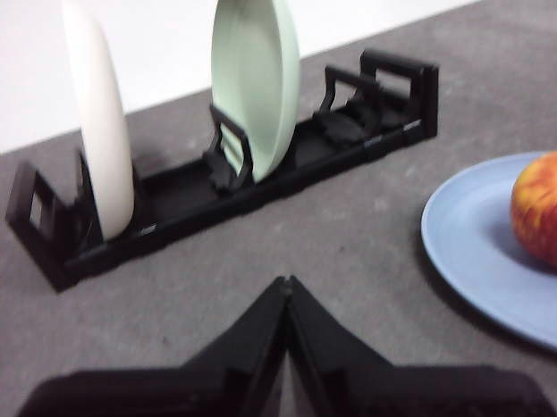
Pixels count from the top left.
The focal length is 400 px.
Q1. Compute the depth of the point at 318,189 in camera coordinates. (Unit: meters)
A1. around 0.400 m

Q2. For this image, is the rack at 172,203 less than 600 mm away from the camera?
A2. yes

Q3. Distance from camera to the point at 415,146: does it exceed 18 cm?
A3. yes

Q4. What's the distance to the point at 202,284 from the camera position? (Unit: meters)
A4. around 0.320 m

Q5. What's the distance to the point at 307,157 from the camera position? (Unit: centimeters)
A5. around 45.3 cm

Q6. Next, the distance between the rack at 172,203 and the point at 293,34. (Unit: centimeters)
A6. around 21.3 cm

